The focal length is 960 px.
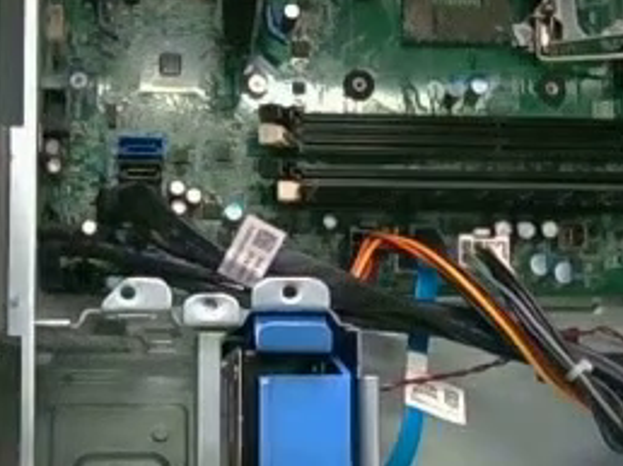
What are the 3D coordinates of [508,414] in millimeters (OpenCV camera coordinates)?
(78, 72, 380)

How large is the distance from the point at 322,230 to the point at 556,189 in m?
0.08

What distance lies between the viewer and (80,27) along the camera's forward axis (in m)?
0.36

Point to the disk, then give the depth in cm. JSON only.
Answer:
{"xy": [298, 433], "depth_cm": 21.0}

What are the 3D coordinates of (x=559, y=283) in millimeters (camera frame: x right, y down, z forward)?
(93, 20, 370)

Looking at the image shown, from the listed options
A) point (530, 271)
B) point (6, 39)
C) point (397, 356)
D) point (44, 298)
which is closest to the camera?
point (6, 39)

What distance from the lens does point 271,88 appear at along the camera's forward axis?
1.210 feet

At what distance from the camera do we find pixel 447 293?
0.33 m

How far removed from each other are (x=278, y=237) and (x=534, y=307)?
9.2 centimetres

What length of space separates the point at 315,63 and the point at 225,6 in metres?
0.06

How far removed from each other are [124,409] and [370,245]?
0.11m

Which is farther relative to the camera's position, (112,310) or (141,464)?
(141,464)

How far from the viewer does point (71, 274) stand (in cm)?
33.5

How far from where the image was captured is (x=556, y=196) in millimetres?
357

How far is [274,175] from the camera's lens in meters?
0.35

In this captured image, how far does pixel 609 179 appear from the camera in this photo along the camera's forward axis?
372mm

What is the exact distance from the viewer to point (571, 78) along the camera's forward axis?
386 mm

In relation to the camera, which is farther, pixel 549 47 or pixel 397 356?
pixel 549 47
